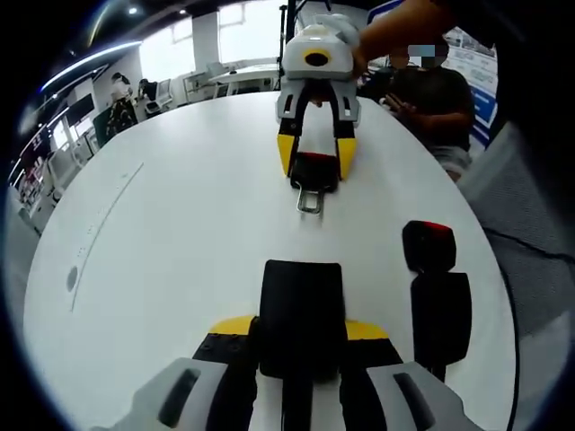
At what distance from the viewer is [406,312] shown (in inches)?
4.94

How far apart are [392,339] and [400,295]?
0.038 meters

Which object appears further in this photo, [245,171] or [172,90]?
[172,90]

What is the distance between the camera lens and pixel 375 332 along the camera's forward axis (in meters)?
0.082

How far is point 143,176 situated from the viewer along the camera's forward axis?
23.5cm

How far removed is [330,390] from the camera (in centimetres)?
9.4

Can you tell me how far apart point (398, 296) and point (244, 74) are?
2008 mm

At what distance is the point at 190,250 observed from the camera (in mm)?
156

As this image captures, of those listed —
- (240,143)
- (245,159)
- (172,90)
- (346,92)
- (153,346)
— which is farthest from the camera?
(172,90)

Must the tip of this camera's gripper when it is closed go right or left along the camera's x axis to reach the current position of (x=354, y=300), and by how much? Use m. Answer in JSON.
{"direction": "right", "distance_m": 0.040}

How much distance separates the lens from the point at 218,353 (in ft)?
0.212

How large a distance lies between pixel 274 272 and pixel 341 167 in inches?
5.70

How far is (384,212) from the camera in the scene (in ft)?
0.620

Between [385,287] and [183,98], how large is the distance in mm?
5040

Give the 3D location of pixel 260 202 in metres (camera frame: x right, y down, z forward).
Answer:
(-0.037, -0.029, 0.193)

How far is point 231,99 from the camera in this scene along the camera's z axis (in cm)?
49.4

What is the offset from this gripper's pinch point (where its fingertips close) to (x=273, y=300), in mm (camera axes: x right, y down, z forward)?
(-17, -19, -13)

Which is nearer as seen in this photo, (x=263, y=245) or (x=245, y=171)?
(x=263, y=245)

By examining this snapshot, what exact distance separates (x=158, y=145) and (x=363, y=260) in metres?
0.442

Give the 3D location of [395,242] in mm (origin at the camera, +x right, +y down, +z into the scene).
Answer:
(95, 12, 166)

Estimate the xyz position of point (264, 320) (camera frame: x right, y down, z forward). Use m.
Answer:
(-0.018, 0.049, 0.096)

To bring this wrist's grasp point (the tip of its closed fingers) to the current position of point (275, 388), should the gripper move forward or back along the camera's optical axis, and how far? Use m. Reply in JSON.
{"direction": "back", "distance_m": 0.021}

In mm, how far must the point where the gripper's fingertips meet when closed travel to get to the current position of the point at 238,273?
64

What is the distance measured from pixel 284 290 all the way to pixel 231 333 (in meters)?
0.039

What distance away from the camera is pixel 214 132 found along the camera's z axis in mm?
312

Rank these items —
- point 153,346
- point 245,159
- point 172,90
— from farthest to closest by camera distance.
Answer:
point 172,90
point 245,159
point 153,346

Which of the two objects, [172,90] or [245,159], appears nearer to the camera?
[245,159]
